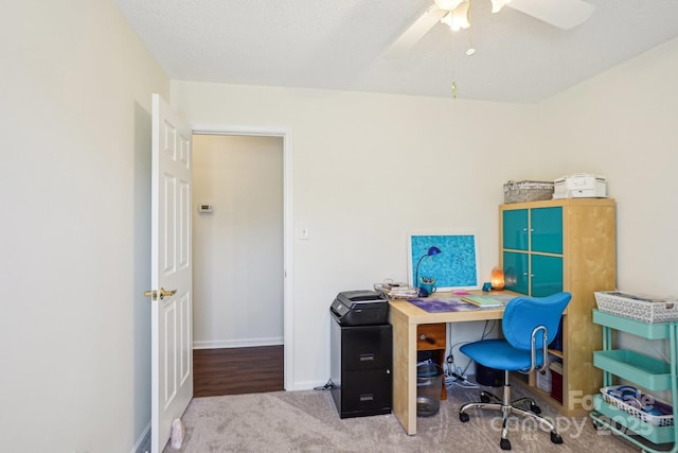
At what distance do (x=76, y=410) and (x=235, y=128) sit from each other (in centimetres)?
200

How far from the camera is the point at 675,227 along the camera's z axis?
6.81 feet

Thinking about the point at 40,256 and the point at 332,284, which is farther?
the point at 332,284

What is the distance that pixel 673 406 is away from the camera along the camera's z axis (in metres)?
1.89

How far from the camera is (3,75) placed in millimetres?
1019

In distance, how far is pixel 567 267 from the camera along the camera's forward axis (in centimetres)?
236

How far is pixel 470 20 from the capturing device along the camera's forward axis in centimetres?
184

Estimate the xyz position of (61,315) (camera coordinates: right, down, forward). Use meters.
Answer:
(-1.02, 0.33, 1.28)

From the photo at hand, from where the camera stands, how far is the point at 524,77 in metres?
2.59

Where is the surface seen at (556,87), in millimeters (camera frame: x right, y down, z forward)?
(1743, -1111, 2764)

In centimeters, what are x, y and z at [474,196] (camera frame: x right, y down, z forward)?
(119, -26, 305)

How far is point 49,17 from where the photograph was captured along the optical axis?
1221 millimetres

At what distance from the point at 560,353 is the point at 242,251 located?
304cm

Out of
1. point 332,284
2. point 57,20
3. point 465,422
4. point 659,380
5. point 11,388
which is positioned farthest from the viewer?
point 332,284

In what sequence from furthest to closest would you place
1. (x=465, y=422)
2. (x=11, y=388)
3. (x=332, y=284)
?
1. (x=332, y=284)
2. (x=465, y=422)
3. (x=11, y=388)

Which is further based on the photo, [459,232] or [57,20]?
[459,232]

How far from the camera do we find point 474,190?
3.05 meters

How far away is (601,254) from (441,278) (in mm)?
1123

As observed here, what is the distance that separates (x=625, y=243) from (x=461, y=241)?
3.62 feet

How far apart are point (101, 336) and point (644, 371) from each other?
2.86m

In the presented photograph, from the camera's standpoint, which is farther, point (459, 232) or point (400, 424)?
point (459, 232)

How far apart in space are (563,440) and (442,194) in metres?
1.87

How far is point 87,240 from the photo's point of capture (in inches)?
57.2
